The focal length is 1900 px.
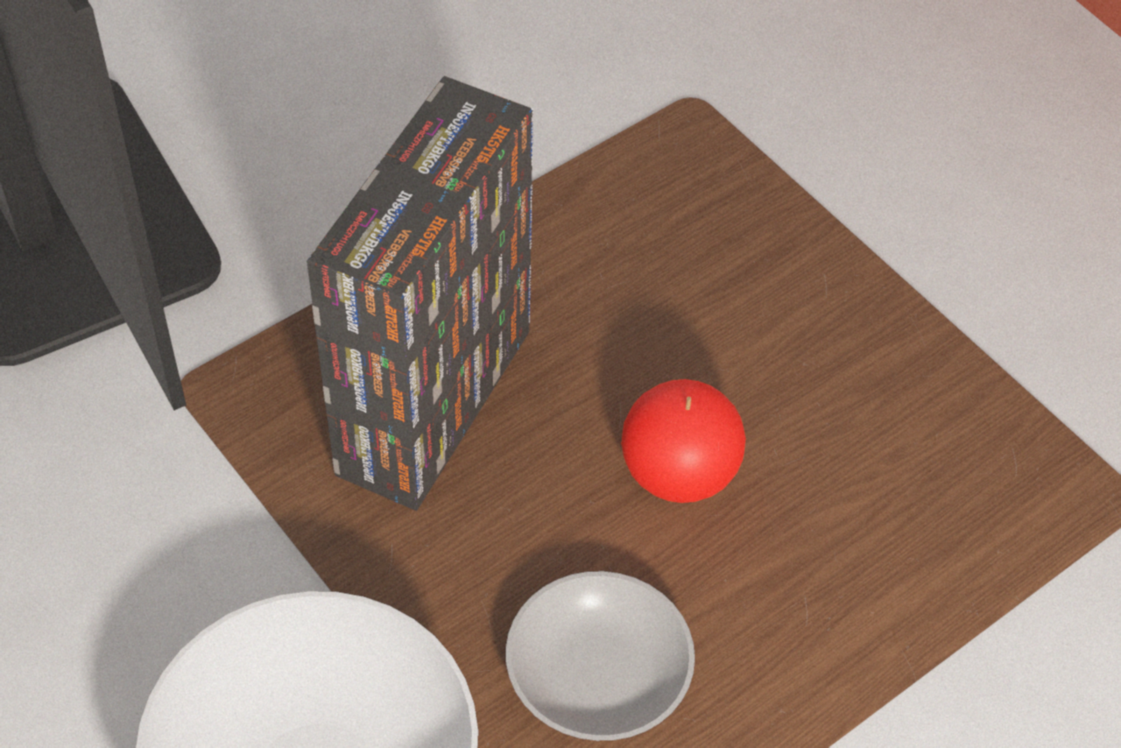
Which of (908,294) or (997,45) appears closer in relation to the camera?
(908,294)

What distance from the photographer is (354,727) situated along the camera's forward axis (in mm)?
1073

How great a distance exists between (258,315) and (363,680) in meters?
0.287

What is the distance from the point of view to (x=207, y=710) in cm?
105.7

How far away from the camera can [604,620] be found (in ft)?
3.653

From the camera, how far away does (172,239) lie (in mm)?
1274

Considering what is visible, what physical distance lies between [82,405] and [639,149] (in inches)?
16.72

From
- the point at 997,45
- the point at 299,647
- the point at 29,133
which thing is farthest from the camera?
the point at 997,45

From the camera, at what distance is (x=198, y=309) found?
4.107 feet

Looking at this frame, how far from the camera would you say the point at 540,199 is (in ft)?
4.307

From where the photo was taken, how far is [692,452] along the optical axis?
1.118 m

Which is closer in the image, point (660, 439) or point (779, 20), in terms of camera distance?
point (660, 439)

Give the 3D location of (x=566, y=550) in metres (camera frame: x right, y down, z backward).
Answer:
(0.003, 0.107, -1.147)

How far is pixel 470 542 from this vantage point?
3.769ft

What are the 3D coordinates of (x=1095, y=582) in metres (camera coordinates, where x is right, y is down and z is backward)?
(0.323, 0.126, -1.145)

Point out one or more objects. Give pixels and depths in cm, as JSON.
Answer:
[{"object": "bowl", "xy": [600, 655], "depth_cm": 110.1}]

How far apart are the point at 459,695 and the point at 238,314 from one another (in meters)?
0.341

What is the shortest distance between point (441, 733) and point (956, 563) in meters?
0.332
